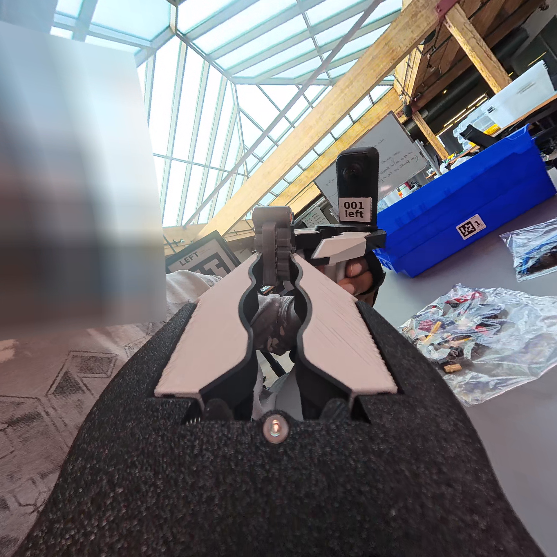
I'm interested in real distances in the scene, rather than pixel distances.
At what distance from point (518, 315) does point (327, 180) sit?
2.51m

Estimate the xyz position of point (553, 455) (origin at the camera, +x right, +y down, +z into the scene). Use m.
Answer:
(0.142, 0.091, 0.121)

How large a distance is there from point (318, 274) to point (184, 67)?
21.957 ft

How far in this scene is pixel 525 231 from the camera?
0.30 meters

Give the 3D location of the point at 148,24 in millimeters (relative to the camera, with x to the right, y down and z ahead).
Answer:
(-2094, -4106, 3778)

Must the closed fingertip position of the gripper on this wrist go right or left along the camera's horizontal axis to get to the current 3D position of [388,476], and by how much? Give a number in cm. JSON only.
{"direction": "right", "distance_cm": 2.1}

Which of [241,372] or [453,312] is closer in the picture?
[241,372]

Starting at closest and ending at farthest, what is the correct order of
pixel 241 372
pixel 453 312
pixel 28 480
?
pixel 241 372, pixel 28 480, pixel 453 312

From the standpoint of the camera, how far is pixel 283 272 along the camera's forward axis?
148 millimetres

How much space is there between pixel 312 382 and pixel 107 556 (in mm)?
52

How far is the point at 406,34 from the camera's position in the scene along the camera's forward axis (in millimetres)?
4193

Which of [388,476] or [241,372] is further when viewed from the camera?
[241,372]

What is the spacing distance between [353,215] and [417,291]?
216 millimetres

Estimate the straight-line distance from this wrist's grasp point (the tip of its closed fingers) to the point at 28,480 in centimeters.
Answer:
26.7

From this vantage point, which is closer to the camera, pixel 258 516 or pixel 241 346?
pixel 258 516

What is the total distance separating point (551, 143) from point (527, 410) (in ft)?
12.76

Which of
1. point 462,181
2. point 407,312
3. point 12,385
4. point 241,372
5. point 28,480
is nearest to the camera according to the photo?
point 241,372

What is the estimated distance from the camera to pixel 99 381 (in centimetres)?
24.5

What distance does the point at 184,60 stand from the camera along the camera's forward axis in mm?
4691

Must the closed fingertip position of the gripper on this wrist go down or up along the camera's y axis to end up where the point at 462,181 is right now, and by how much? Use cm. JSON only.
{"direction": "up", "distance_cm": 16.1}

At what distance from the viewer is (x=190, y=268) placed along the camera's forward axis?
32.70 inches

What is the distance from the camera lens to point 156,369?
0.224ft

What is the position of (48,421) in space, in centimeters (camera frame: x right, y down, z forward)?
(-20.5, 12.7, 20.8)

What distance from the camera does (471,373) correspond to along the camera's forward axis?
0.19 meters

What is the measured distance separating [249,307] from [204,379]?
0.04 metres

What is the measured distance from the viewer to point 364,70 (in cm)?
457.5

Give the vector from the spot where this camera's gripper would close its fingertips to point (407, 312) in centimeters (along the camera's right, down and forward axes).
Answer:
(20.1, 6.7, 21.2)
